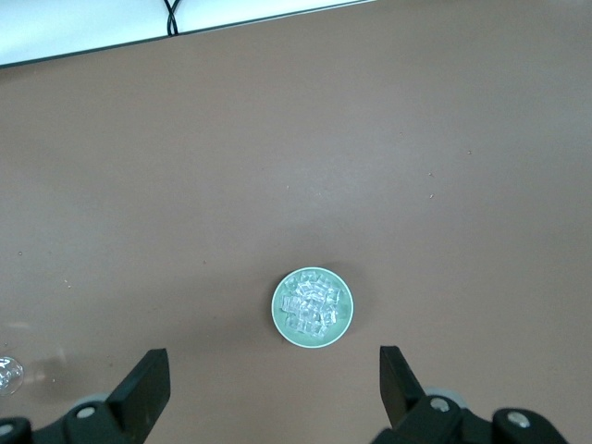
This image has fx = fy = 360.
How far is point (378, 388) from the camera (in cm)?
64.7
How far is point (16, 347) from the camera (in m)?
0.636
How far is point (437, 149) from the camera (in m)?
0.637
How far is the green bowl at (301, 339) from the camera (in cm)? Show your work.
True size ~ 13.3 cm
Opposite edges: (312, 267), (312, 348)
Size in the image = 348 - 267 = 81 px
Distance from the camera = focal length * true size / size in the image = 360 * 13.3 / 81 = 59.1 cm
